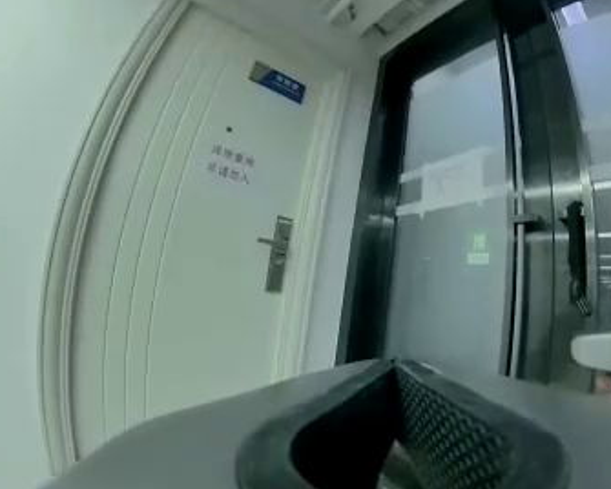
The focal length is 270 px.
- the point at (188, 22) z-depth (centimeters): 108.3
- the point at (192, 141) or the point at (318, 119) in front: point at (192, 141)
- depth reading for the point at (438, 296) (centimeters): 100.2
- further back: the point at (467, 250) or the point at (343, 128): point at (343, 128)
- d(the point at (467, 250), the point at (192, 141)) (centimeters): 119.2
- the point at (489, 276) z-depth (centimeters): 81.0
